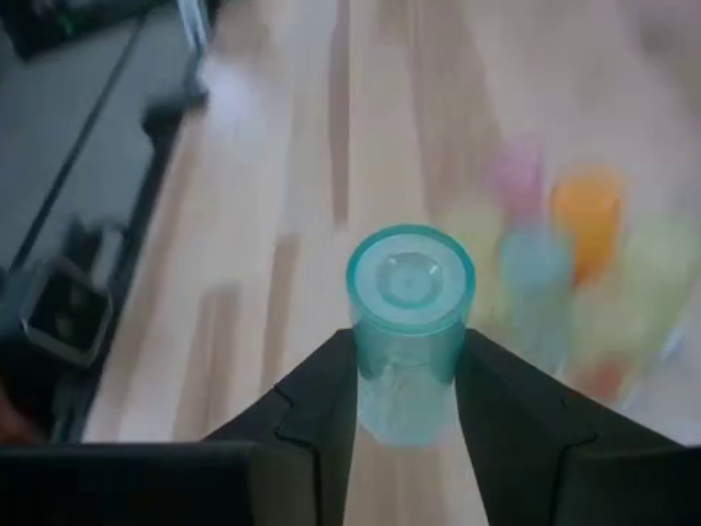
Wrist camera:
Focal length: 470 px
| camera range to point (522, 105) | 0.272 metres |
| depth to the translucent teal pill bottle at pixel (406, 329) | 0.086 metres |
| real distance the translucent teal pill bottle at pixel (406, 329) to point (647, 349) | 0.131 metres |
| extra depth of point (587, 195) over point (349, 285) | 0.059 metres |
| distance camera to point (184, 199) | 0.324 metres |
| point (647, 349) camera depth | 0.170 metres |
